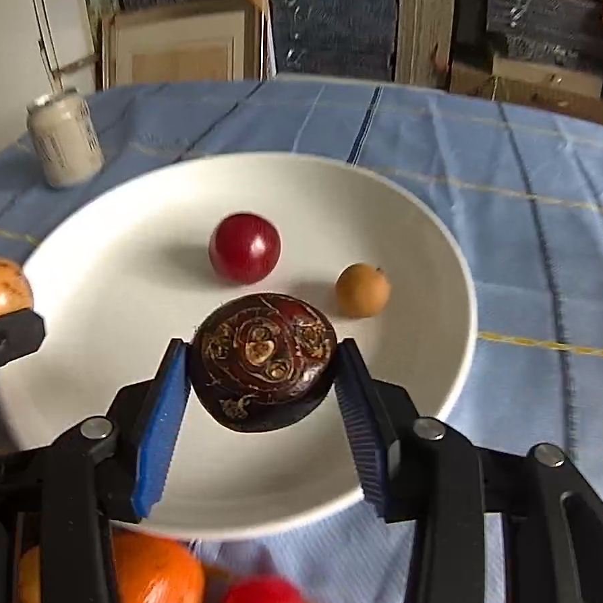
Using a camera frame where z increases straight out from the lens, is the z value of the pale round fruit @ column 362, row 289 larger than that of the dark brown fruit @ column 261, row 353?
yes
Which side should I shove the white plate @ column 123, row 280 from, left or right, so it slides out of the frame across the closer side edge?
right
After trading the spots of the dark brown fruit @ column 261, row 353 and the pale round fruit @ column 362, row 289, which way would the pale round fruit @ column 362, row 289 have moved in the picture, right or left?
left
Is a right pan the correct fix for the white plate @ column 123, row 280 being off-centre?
no
